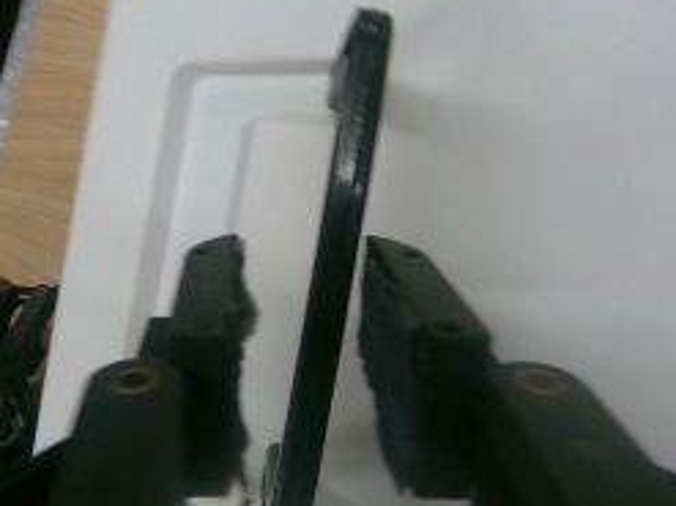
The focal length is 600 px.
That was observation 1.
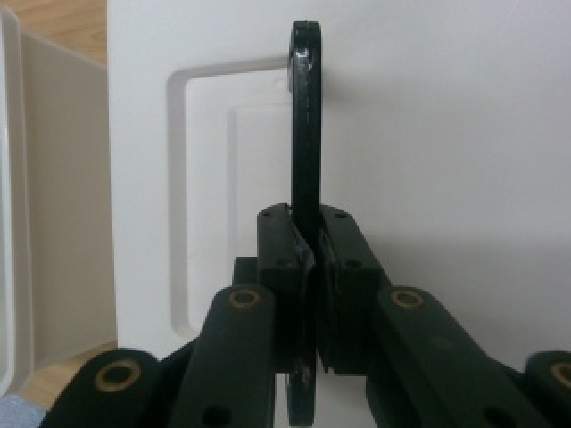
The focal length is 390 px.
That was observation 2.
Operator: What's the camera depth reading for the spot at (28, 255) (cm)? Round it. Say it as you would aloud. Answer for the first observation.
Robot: thirty-nine centimetres
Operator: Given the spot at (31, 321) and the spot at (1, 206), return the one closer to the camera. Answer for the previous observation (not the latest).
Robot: the spot at (31, 321)
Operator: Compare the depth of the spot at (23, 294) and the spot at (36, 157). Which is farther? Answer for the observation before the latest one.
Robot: the spot at (36, 157)
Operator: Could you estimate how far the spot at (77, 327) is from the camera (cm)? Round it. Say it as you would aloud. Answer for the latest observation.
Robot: twenty-five centimetres
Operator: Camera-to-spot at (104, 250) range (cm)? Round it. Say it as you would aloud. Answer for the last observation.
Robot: twenty-eight centimetres
